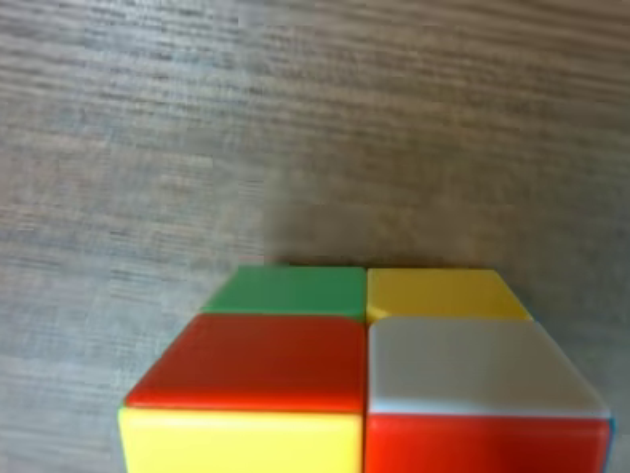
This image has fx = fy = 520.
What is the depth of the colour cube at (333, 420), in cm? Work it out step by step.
True size ≈ 5.1 cm
Edges: (120, 420), (610, 420)
Size in pixels = 610 - 120 = 490 px
Distance from the camera = focal length × true size / size in pixels = 520 × 5.1 / 490 = 5.4 cm
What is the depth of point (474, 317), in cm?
7.9
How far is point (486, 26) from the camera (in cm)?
9.2
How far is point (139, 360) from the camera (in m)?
0.117
